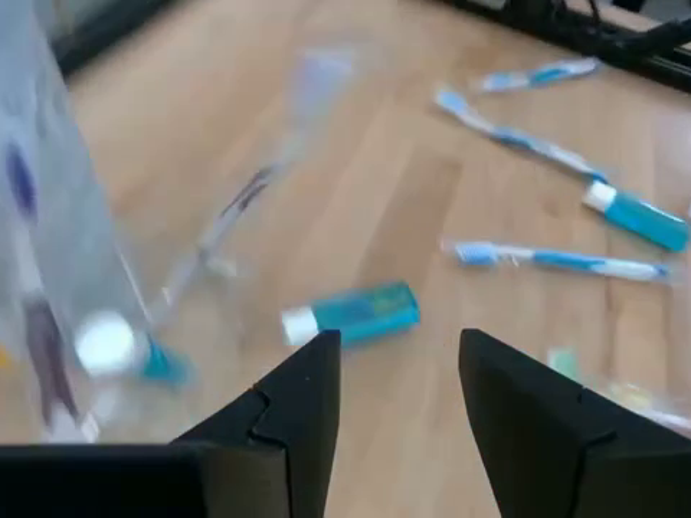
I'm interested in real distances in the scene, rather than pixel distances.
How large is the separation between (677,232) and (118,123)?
0.485 metres

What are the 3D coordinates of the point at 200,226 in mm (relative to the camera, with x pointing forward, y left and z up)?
(344, 106, 24)

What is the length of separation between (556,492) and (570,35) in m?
0.648

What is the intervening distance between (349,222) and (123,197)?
170mm

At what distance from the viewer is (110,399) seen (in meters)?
0.266

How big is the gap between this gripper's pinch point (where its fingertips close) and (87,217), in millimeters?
173

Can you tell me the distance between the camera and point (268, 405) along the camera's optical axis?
0.227 ft

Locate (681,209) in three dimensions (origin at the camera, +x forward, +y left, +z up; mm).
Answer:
(438, -323, 48)

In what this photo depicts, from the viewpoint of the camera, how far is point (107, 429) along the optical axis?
0.845 ft

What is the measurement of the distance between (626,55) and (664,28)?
4.5 cm

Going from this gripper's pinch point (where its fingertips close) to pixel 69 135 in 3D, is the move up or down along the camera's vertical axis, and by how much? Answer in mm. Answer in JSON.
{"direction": "up", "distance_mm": 70}

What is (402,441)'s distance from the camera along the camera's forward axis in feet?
0.910

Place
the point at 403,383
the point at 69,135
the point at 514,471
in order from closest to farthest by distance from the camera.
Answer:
the point at 514,471, the point at 69,135, the point at 403,383

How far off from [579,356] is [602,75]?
40.1cm

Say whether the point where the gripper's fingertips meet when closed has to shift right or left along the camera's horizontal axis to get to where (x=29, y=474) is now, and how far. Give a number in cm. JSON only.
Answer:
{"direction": "left", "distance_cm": 3.7}

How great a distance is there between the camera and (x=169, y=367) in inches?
11.07

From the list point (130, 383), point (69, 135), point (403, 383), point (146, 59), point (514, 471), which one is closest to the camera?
point (514, 471)

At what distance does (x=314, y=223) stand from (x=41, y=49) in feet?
0.712

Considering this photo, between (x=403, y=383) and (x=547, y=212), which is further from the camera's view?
(x=547, y=212)

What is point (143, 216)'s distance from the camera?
1.121 ft

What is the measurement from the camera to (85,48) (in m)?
0.420

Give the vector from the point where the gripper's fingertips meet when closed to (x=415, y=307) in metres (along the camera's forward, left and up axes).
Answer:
(0.203, -0.034, -0.012)

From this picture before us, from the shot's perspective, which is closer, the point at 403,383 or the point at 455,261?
the point at 403,383

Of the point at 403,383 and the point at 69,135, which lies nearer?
the point at 69,135

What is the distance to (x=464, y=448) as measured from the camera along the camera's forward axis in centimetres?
28.0

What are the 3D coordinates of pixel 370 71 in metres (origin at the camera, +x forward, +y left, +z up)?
(0.489, -0.027, 0.197)

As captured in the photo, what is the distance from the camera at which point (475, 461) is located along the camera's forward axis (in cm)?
27.7
